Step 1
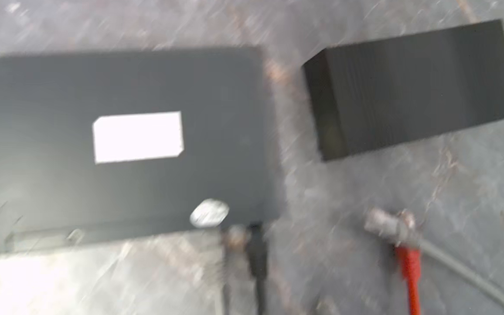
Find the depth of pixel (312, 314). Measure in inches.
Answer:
8.2
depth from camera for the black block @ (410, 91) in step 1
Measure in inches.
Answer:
8.5
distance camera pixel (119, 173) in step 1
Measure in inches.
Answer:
5.9
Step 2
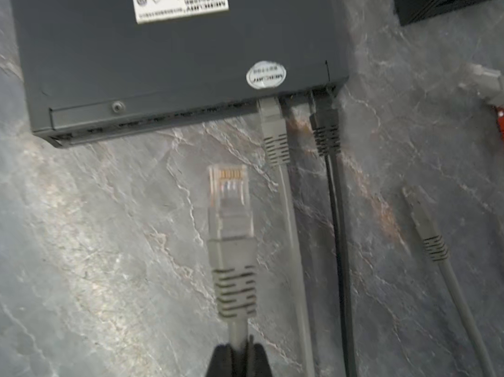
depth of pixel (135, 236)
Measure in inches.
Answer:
6.8
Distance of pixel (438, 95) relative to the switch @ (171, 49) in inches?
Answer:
6.1
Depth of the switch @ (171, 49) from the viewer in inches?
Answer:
5.9
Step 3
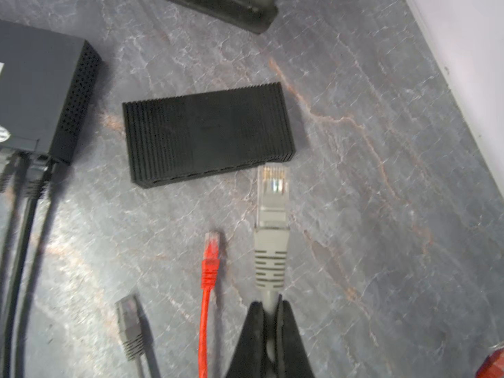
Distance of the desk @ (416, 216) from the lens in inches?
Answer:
9.1
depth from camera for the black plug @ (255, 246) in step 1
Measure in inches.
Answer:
7.1
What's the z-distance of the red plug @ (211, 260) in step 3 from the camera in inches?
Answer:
8.0
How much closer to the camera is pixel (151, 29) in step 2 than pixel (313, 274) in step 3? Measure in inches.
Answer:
2.7
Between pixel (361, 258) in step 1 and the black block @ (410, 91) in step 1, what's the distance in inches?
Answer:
4.3
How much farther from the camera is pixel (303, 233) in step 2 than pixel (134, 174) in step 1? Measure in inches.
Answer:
1.1
